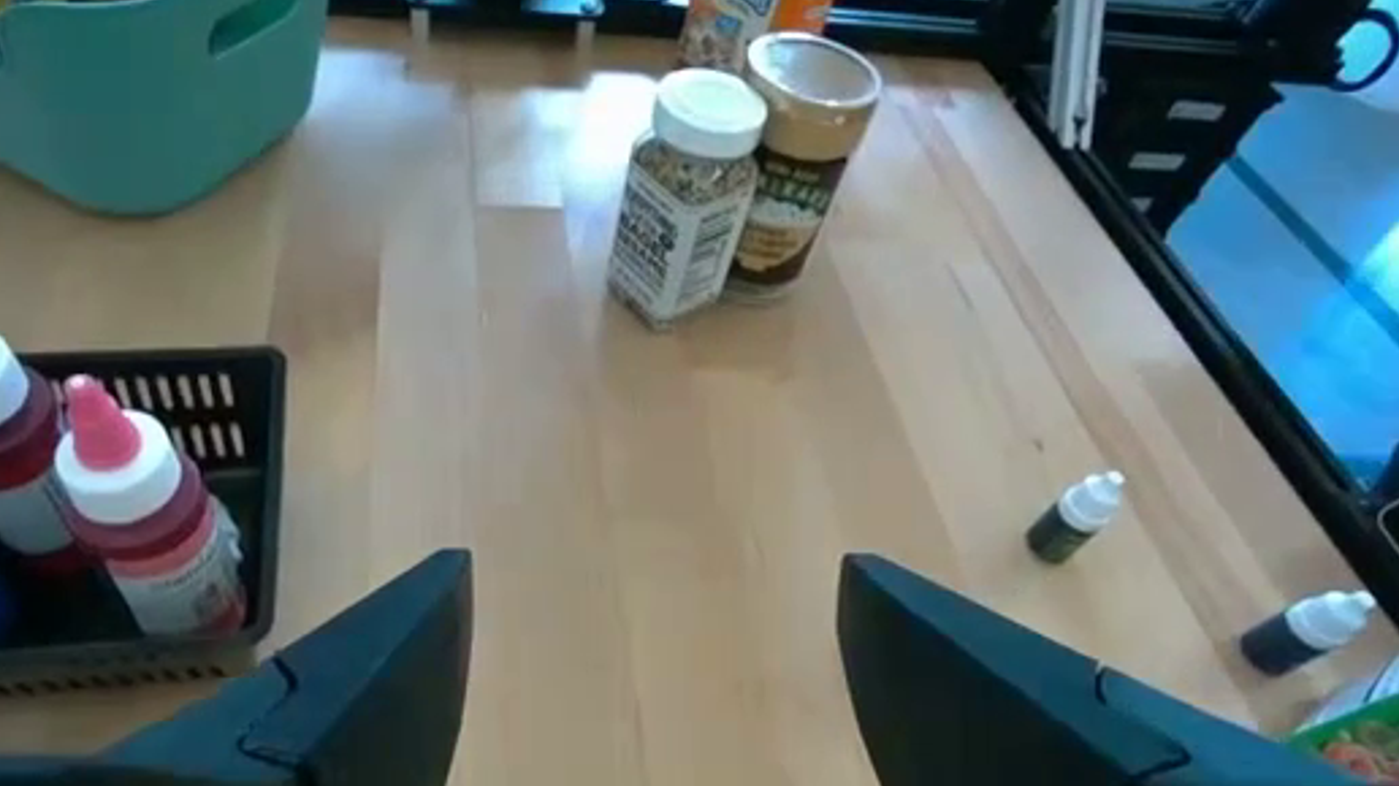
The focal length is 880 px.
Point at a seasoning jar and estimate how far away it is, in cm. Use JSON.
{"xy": [692, 169], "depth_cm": 35.2}
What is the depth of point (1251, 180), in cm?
224.1
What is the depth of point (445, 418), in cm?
36.9
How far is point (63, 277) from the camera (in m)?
0.39
